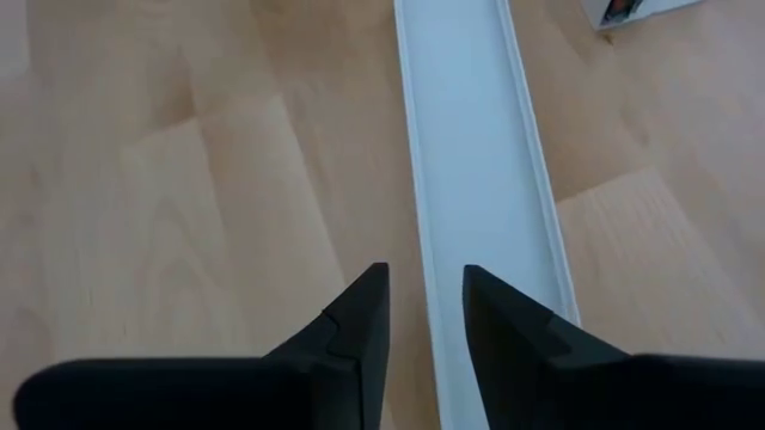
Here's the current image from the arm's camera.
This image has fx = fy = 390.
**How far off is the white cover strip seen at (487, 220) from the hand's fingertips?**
About 5.7 centimetres.

